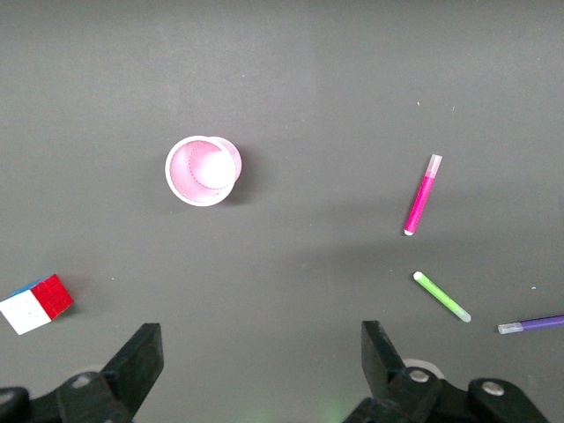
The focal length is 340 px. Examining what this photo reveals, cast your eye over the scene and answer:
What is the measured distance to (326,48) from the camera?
0.491 metres

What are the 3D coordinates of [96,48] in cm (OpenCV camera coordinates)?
(-27.2, -24.2, 48.9)

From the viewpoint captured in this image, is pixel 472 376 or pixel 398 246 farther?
pixel 472 376

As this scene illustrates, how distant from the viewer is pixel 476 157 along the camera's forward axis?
53.1 cm

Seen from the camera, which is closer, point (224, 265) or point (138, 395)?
point (138, 395)

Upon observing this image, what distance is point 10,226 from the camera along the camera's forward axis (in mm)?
552

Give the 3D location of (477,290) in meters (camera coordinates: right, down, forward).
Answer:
(0.334, 0.130, 0.587)

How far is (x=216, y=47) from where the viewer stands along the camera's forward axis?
0.489 m

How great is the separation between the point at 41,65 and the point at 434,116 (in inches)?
23.09

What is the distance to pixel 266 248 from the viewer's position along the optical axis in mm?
566

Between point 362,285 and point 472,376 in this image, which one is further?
point 472,376

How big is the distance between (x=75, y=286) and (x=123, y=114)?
12.09 inches

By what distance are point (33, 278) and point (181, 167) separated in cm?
34.5

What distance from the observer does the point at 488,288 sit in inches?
23.12

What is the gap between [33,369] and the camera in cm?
62.2

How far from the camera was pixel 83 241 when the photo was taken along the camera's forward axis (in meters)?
0.561

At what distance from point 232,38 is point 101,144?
0.255m

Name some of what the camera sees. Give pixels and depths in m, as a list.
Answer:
- pink marker (421, 196): 0.538 m
- colour cube (37, 303): 0.523 m
- pink cup (204, 170): 0.529 m
